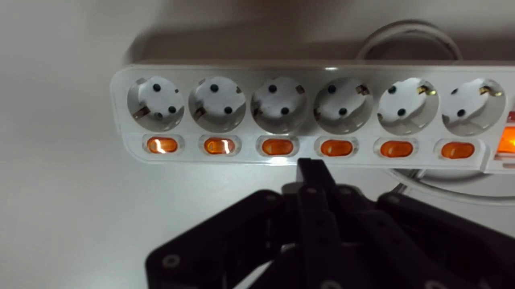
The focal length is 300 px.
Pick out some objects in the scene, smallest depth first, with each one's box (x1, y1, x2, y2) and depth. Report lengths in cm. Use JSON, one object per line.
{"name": "white power strip", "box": [111, 60, 515, 173], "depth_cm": 21.0}
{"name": "white power cable", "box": [356, 20, 464, 60], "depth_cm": 21.3}
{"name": "white power cable", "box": [385, 169, 515, 206], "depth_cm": 25.4}

